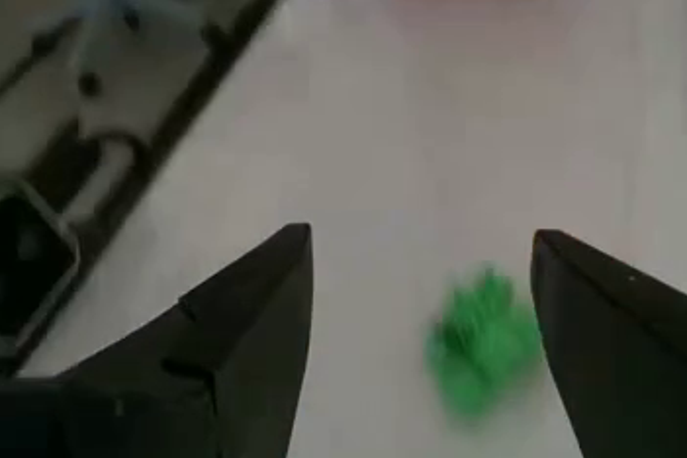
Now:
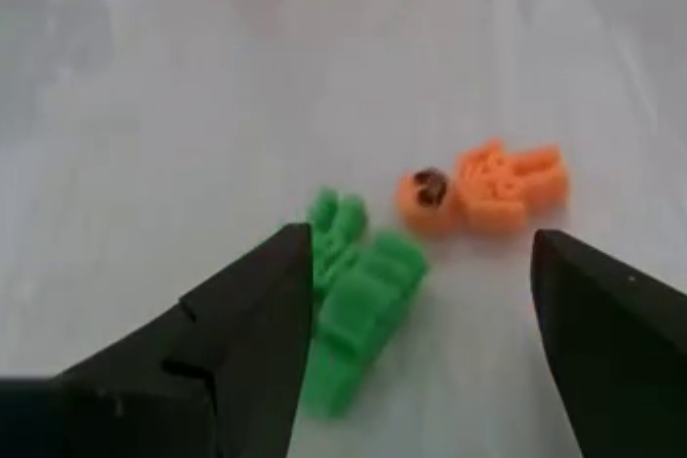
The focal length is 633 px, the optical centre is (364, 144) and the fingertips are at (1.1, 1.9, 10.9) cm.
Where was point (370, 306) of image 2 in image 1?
[506, 355]
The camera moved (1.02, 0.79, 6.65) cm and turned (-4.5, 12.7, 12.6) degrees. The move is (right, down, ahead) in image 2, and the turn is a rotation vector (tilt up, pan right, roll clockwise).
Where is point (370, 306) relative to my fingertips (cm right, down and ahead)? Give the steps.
Match in image 1: (506, 355)
Lens distortion: small
With the camera's turn undone = (506, 355) rotated by (4.5, -12.7, -12.6) degrees = (398, 277)
Parallax in y = 277 - 306 = -29 px
Pixels from centre = 277 - 144 = 133 px
Depth = (focal length * move down - pixels from centre * move ahead) / parallax = (633 * 0.79 - 133 * 6.65) / (-29) = (500.07 - 884.45) / (-29) = -384.38 / (-29) = 13.3 cm
Right of the camera = (x - centre x) * depth / focal length = (370 - 364) * 13.3 / 633 = 0.1 cm
Down from the camera = (y - centre y) * depth / focal length = (306 - 144) * 13.3 / 633 = 3.4 cm
Offset = (right, down, depth) - fingertips = (0.1, 3.4, 13.3) - (1.1, 1.9, 10.9) = (-1.0, 1.5, 2.4) cm
Between the fingers? no
